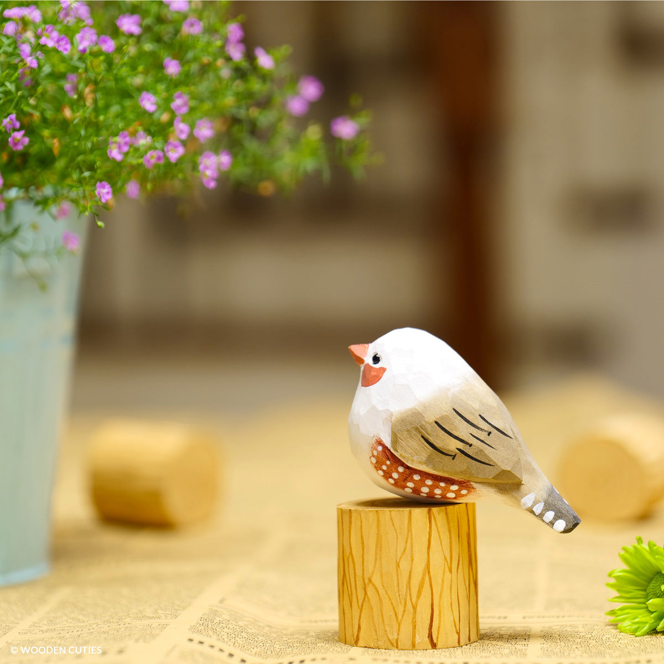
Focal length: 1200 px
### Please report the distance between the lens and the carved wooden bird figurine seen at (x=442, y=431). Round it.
35 cm.

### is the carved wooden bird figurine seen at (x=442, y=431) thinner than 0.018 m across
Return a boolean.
False

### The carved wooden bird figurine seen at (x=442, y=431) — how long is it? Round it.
8 cm.

